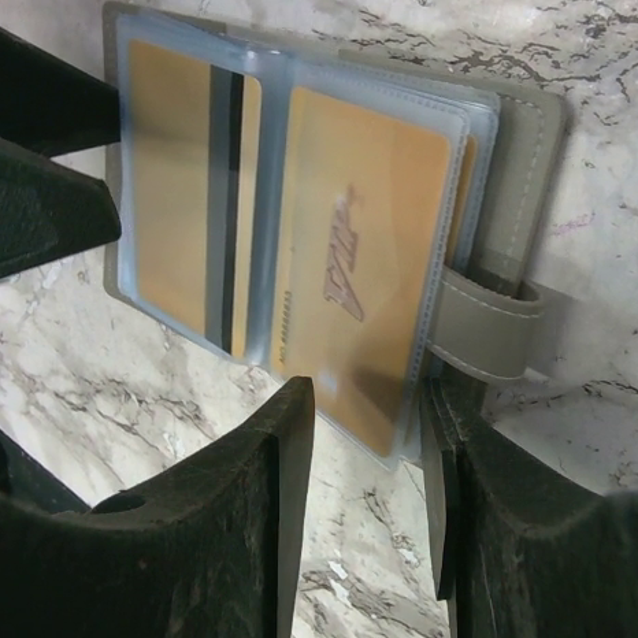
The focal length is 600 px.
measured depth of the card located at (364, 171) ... 142 mm
